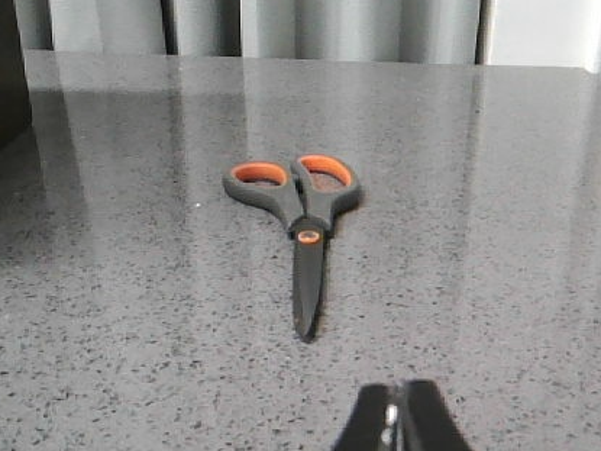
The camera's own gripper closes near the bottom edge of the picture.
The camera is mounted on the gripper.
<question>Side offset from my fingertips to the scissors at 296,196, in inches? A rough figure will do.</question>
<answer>left 2 inches</answer>
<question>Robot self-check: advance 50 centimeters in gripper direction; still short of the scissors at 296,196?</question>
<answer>no</answer>
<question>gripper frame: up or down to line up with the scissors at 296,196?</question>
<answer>down</answer>
